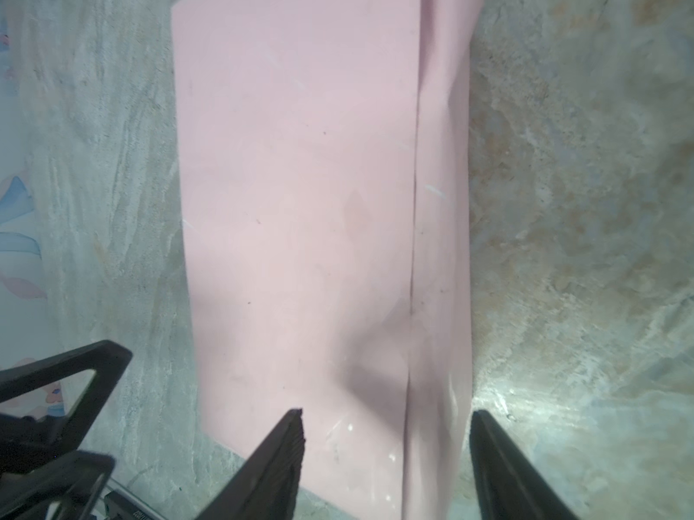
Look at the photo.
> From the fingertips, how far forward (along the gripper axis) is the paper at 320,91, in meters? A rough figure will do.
approx. 0.07 meters
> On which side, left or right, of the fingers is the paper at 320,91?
left
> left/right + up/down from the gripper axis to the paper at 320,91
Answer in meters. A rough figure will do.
0.02 meters to the left, 0.09 meters up
